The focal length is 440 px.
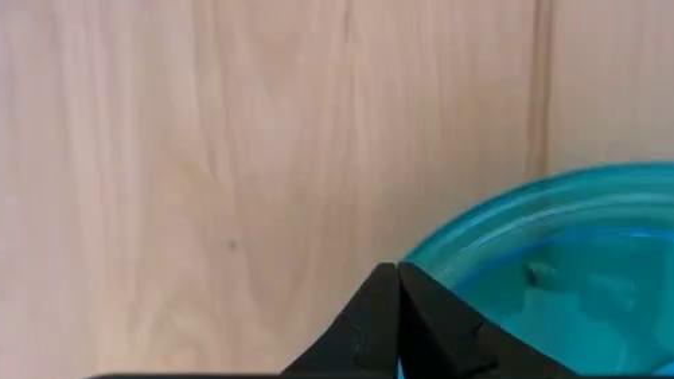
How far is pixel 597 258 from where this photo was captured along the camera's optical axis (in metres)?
0.111

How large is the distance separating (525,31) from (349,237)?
0.071m

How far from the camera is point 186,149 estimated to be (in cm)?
13.4

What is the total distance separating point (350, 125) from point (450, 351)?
0.074 metres

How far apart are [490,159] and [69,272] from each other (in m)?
0.140

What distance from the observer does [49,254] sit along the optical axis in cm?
15.0

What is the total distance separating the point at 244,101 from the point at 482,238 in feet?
0.255

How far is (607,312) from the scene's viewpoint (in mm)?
112

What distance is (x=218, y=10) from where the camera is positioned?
0.418ft

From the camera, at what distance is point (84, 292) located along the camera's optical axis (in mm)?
148

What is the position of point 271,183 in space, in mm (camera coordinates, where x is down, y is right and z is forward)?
(-2, -19, 129)

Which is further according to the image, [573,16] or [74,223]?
[74,223]

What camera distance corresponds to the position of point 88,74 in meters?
0.139

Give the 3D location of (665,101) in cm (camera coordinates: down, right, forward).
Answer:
(-2.2, 8.1, 10.4)

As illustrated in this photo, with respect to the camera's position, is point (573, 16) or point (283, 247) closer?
point (573, 16)

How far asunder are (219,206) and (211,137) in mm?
21

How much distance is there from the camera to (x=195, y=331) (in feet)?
0.460

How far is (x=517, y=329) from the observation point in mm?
118

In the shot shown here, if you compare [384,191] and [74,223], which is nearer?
[384,191]

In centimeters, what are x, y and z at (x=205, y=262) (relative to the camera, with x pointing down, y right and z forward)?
(2.3, -4.1, 13.7)

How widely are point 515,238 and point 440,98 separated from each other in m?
0.043
